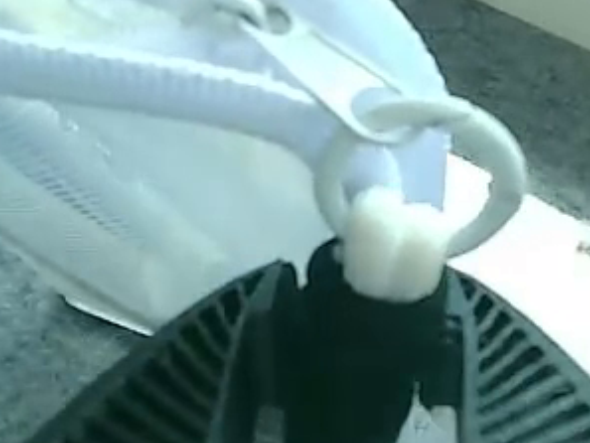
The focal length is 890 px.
Checking: how far is the point at column 426, row 432 from my camera right now?

28.6 cm or so.

Can you measure the point at column 269, row 320 to the point at column 324, row 350?

It comes to 0.8 cm.

depth from camera for the point at column 324, row 350

Roughly 11.4 cm from the viewpoint.

Which object has the greater depth, the point at column 567, row 179 or the point at column 328, row 159?

The point at column 567, row 179.

